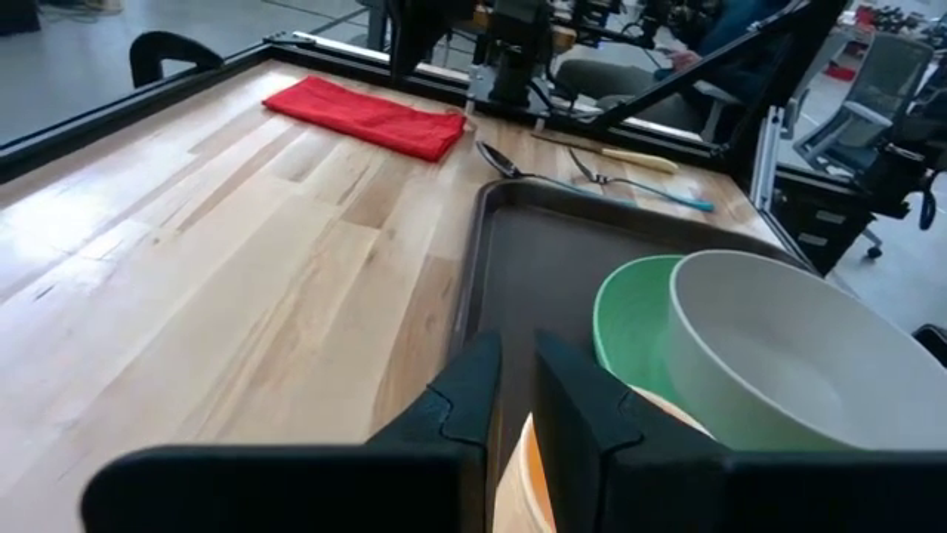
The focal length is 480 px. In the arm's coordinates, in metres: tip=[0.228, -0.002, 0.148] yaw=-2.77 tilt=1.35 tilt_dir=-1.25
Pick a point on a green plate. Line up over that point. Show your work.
Green plate: pixel (632, 301)
Spot straight below the gripper: below the picture
Error right in the picture ~ 0.139 m
Error up in the picture ~ 0.222 m
Picture right, in the arm's axes = (cos(yaw), sin(yaw)) = (cos(-2.77), sin(-2.77)) = (-0.932, -0.363)
Picture up, in the arm's axes = (-sin(yaw), cos(yaw)) = (0.363, -0.932)
Move = error right * picture right + error up * picture up = 0.139 * (-0.932, -0.363) + 0.222 * (0.363, -0.932) = (-0.049, -0.257) m
New position = tip + move = (0.228, -0.002) + (-0.049, -0.257) = (0.179, -0.259) m
Distance to move = sqrt((-0.049)**2 + (-0.257)**2) = 0.262 m
Lined up already (within 0.02 m)? 0.262 >= 0.02, so no
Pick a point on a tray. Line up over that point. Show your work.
Tray: pixel (554, 236)
Spot straight below the gripper: below the picture
Error right in the picture ~ 0.096 m
Error up in the picture ~ 0.343 m
Picture right, in the arm's axes = (cos(yaw), sin(yaw)) = (cos(-2.77), sin(-2.77)) = (-0.932, -0.363)
Picture up, in the arm's axes = (-sin(yaw), cos(yaw)) = (0.363, -0.932)
Move = error right * picture right + error up * picture up = 0.096 * (-0.932, -0.363) + 0.343 * (0.363, -0.932) = (0.035, -0.355) m
New position = tip + move = (0.228, -0.002) + (0.035, -0.355) = (0.263, -0.357) m
Distance to move = sqrt(0.035**2 + (-0.355)**2) = 0.357 m
Lined up already (within 0.02 m)? 0.357 >= 0.02, so no
